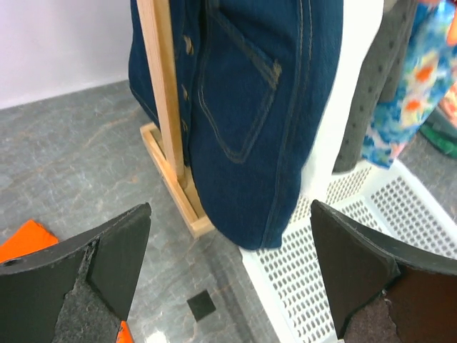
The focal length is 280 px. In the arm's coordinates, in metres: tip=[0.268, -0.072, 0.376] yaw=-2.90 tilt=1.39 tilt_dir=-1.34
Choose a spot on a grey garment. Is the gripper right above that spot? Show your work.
Grey garment: pixel (381, 68)
Spot straight below the gripper: (210, 290)
Error right in the image ≈ 0.145 m
Error up in the image ≈ 0.157 m
Image right, in the arm's axes = (cos(yaw), sin(yaw)) = (cos(-2.90), sin(-2.90)) = (-0.971, -0.239)
Image up, in the arm's axes = (-sin(yaw), cos(yaw)) = (0.239, -0.971)
Move = error right × image right + error up × image up = 0.145 × (-0.971, -0.239) + 0.157 × (0.239, -0.971) = (-0.103, -0.187) m
Goal = tip + move = (0.268, -0.072) + (-0.103, -0.187) = (0.165, -0.259) m
Length of the move = √((-0.103)² + (-0.187)²) = 0.213 m
Lined up (within 0.02 m)? 0.213 ≥ 0.02, so no
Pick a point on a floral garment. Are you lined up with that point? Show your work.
Floral garment: pixel (430, 61)
Spot straight below the gripper: (210, 290)
Error right in the image ≈ 0.214 m
Error up in the image ≈ 0.189 m
Image right, in the arm's axes = (cos(yaw), sin(yaw)) = (cos(-2.90), sin(-2.90)) = (-0.971, -0.239)
Image up, in the arm's axes = (-sin(yaw), cos(yaw)) = (0.239, -0.971)
Move = error right × image right + error up × image up = 0.214 × (-0.971, -0.239) + 0.189 × (0.239, -0.971) = (-0.163, -0.235) m
Goal = tip + move = (0.268, -0.072) + (-0.163, -0.235) = (0.105, -0.307) m
Length of the move = √((-0.163)² + (-0.235)²) = 0.286 m
Lined up (within 0.02 m)? 0.286 ≥ 0.02, so no
